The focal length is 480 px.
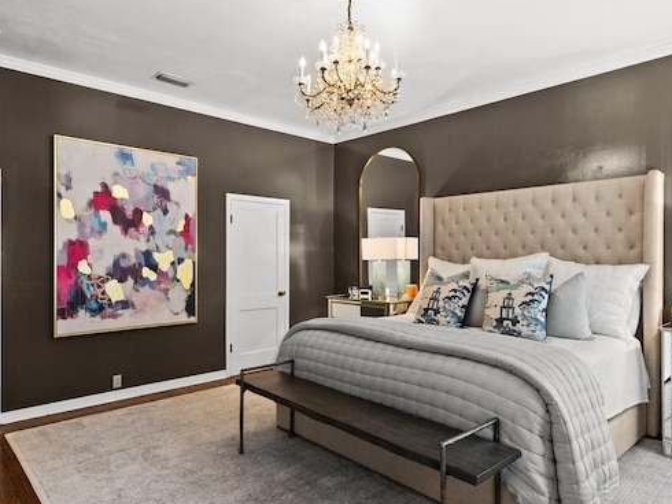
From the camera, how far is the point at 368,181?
581cm

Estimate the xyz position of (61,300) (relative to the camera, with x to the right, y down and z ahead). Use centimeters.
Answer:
(-231, 41, 395)

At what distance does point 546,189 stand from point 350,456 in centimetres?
271

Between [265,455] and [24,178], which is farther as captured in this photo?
[24,178]

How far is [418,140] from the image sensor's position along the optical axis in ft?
17.2

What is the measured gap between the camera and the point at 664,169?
3561 mm

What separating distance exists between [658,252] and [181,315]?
13.4 feet

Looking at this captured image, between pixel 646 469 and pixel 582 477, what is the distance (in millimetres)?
1250

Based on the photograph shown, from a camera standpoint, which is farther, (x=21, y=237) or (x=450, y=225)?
(x=450, y=225)

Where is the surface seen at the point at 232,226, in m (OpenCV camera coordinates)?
(-1.13, -0.27, 5.15)

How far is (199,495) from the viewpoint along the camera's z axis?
8.49 feet

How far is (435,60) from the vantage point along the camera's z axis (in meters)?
3.82

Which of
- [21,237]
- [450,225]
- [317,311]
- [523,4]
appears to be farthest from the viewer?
[317,311]

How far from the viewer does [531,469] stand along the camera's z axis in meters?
2.06

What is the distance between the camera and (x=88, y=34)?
333 centimetres

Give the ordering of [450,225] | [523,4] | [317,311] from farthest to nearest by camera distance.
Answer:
1. [317,311]
2. [450,225]
3. [523,4]

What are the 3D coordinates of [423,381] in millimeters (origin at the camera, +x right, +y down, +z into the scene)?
(455, 680, 2501)

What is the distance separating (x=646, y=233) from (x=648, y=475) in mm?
1628

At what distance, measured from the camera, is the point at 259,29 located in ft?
10.7

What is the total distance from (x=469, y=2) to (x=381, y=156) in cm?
279

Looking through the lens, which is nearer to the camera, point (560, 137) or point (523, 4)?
point (523, 4)

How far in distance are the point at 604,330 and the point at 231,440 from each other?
269 centimetres

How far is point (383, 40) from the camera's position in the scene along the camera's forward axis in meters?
3.45
